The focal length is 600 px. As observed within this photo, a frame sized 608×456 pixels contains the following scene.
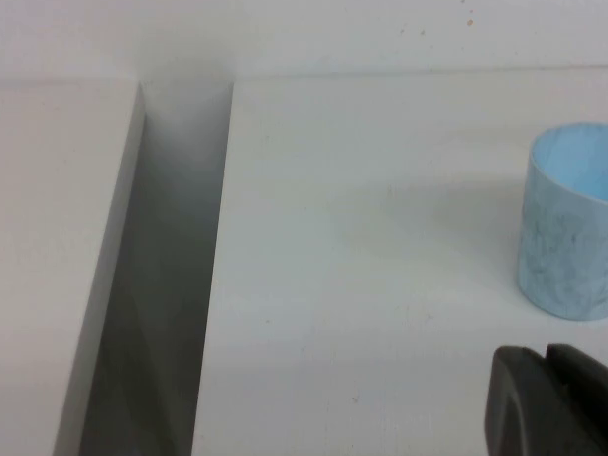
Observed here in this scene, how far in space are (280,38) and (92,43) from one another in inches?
6.86

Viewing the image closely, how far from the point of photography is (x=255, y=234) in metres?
0.41

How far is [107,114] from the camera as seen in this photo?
541 millimetres

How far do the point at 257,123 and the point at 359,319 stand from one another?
242mm

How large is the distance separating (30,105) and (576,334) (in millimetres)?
488

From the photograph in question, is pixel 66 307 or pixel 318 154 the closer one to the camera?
pixel 66 307

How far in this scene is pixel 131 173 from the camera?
0.50m

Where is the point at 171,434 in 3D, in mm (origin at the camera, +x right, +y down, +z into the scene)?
(-216, 337, 973)

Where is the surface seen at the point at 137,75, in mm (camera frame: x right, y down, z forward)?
(-161, -148, 586)

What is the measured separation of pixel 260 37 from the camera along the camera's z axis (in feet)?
1.86

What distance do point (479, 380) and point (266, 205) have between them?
194 millimetres

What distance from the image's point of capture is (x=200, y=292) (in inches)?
30.56

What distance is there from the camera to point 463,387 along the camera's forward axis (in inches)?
12.16

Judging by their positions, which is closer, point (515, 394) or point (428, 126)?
point (515, 394)

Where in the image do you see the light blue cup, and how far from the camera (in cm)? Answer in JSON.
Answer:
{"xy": [576, 224], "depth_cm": 29.7}

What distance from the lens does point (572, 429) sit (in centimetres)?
8.1

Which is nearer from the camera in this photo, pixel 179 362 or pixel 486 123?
pixel 486 123

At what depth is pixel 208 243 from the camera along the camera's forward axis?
2.375 ft
